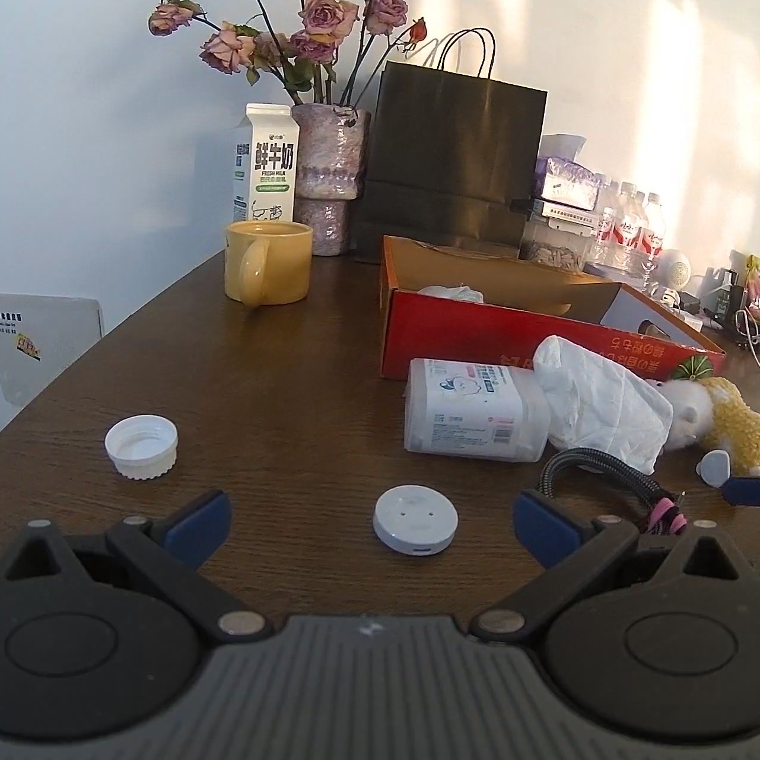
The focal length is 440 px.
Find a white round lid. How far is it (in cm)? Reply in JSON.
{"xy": [413, 520], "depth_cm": 20.1}
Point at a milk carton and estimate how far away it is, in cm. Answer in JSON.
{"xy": [268, 134], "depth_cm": 53.1}
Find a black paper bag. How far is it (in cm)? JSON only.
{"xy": [452, 142], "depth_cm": 58.9}
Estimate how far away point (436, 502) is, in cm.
21.3
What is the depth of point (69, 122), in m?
0.639
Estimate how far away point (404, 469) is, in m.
0.250
